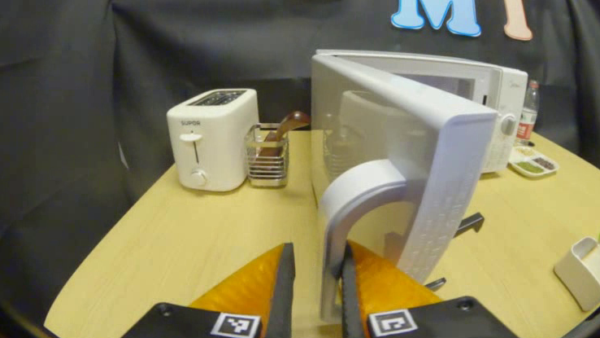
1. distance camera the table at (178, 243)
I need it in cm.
35.5 cm.
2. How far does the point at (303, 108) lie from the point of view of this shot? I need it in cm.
78.4 cm.
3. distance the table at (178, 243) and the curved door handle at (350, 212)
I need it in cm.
33.9 cm.
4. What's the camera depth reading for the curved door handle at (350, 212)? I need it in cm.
11.1 cm.
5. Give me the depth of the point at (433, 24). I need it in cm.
66.1 cm.
